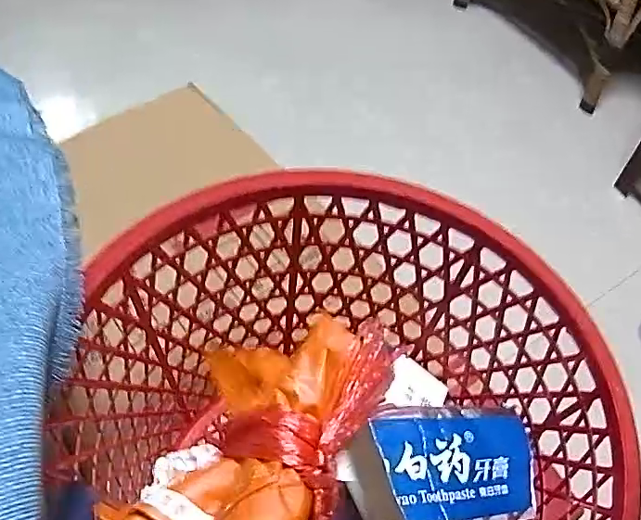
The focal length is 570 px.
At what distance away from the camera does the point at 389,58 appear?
1.312 m

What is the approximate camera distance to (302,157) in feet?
3.494

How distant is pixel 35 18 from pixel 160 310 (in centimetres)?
145.3

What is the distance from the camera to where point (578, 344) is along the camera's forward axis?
0.759 ft

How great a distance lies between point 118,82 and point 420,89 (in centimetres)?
66.6

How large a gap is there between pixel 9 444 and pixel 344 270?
0.193 metres

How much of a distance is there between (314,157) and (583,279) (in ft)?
1.798

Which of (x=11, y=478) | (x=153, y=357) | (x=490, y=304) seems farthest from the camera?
(x=490, y=304)

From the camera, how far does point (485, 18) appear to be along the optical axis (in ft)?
5.039

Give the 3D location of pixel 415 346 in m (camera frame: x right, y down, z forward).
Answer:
(0.051, 0.045, 0.302)

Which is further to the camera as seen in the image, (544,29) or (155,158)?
(544,29)

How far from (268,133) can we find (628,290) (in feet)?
2.478

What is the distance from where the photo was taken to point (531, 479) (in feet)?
0.762

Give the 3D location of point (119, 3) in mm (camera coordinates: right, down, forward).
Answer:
(-505, -720, 1382)

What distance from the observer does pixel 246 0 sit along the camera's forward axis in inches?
56.07

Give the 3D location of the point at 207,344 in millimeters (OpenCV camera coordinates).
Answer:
(-56, 42, 278)

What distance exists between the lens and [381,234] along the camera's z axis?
27.1cm

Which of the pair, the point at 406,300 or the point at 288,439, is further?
the point at 406,300

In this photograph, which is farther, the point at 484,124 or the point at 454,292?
the point at 484,124

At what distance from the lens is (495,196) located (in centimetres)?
107.3

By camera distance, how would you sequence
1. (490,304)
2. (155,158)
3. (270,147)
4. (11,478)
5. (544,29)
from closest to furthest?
(11,478), (490,304), (155,158), (270,147), (544,29)

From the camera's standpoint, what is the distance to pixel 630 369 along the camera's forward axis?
878mm

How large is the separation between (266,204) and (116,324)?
8.4 centimetres
